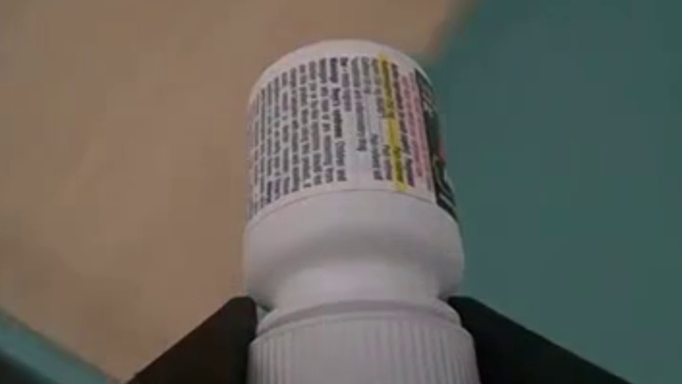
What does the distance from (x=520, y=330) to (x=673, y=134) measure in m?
0.282

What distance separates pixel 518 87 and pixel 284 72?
243 millimetres

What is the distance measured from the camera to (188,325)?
0.186 m

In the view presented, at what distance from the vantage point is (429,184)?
0.097 metres

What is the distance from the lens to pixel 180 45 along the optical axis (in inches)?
7.01

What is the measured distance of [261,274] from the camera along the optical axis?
9.3 centimetres

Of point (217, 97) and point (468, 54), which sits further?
point (468, 54)

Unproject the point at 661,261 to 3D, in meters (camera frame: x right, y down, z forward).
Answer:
(0.166, 0.037, 0.335)

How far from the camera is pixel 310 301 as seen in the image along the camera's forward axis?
0.278ft

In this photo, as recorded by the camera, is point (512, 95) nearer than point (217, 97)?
No

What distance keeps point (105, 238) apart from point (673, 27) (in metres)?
0.291

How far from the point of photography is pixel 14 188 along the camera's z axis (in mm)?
181

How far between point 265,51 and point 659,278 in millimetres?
259

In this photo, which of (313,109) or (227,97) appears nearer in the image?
(313,109)

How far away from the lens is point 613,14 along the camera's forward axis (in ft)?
1.063

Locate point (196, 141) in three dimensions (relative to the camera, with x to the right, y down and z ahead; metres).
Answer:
(-0.042, -0.015, 0.180)

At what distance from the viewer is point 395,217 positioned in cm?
9.1
